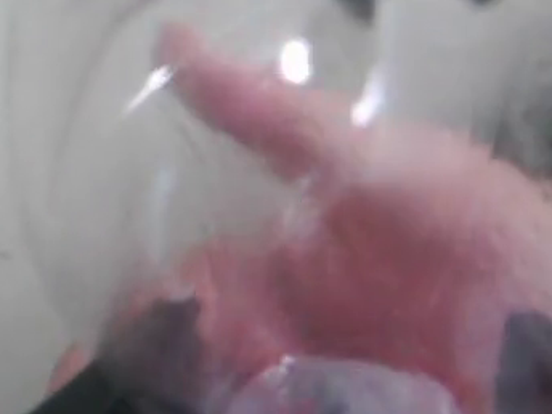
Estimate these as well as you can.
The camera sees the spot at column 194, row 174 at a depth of 24.3cm.
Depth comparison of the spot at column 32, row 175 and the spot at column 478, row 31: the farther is the spot at column 478, row 31.
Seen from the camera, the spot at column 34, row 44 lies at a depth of 21.6cm.
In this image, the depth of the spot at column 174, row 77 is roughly 23.2cm.
